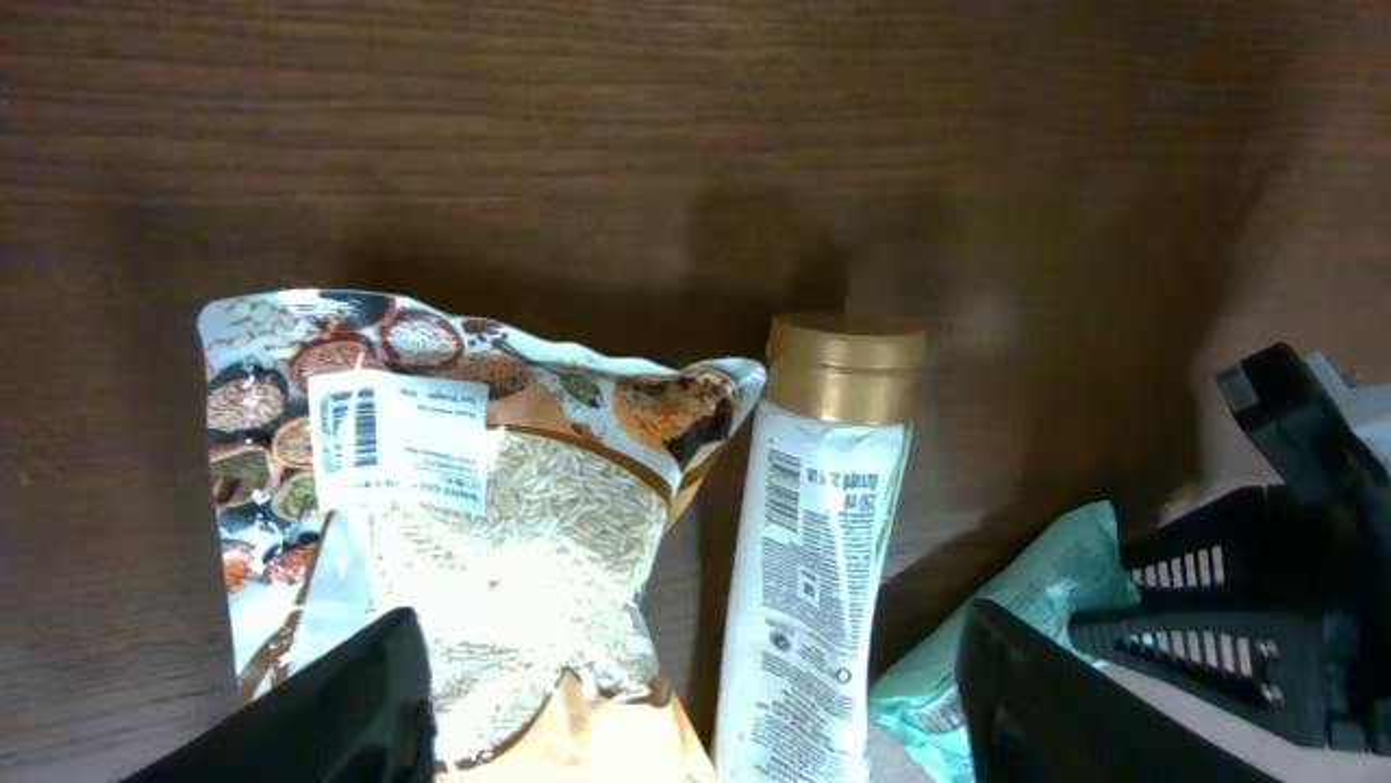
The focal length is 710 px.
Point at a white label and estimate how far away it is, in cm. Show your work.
Position in the image: (398, 425)
Edges: (311, 437), (494, 445)
Size in pixels = sqrt((494 - 311)^2 + (445 - 437)^2) = 183 px
Actual size: about 4.8 cm
Depth = focal length * actual size / size in pixels = 710 * 4.8 / 183 = 18.6 cm
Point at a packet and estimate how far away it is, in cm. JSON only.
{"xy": [461, 464], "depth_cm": 19.9}
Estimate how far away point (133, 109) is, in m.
0.177
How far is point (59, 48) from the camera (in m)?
0.170
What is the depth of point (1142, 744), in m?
0.063
